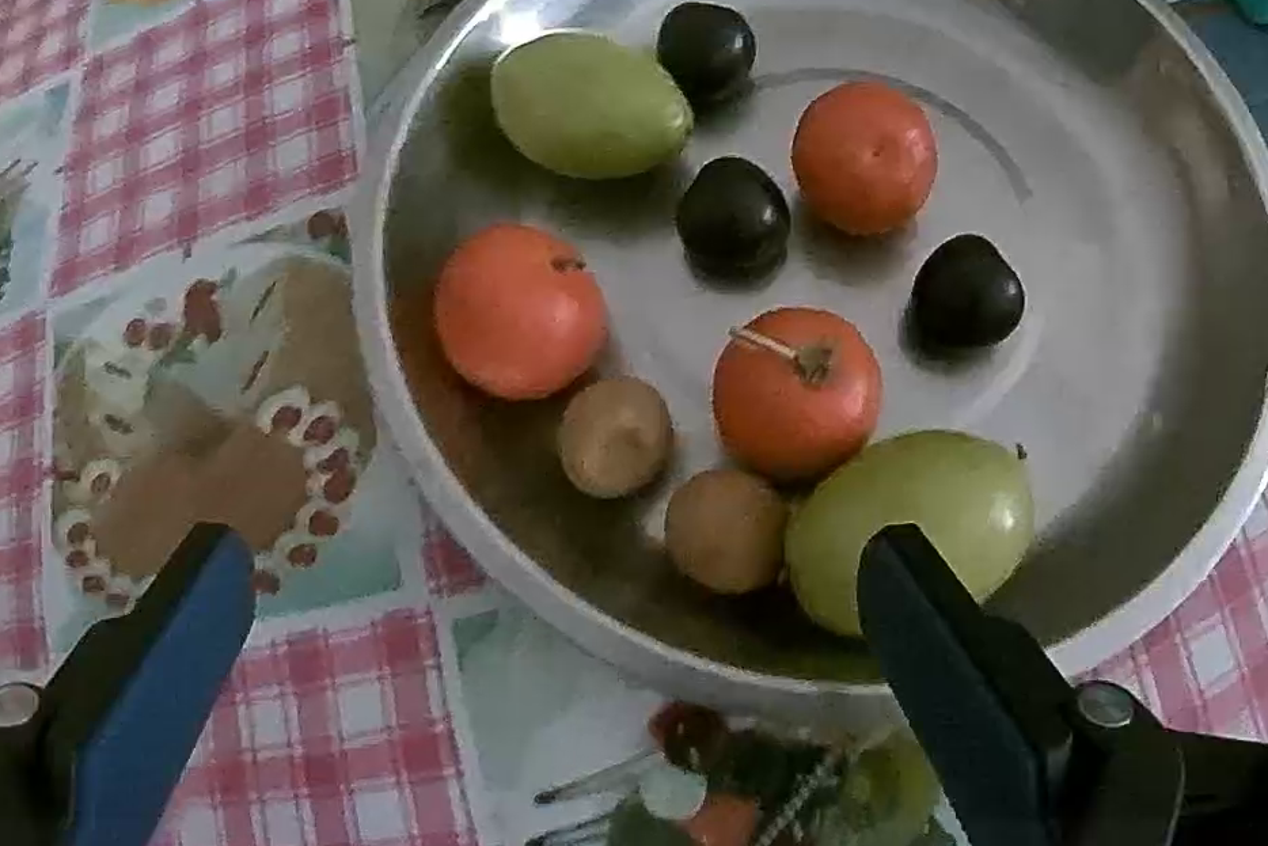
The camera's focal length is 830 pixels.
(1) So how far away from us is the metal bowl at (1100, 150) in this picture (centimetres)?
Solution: Roughly 19.7 cm
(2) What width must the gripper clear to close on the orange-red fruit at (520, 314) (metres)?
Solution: Roughly 0.037 m
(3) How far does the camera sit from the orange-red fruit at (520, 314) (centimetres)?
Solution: Roughly 18.1 cm
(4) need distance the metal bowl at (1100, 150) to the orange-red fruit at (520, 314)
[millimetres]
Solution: Roughly 170 mm
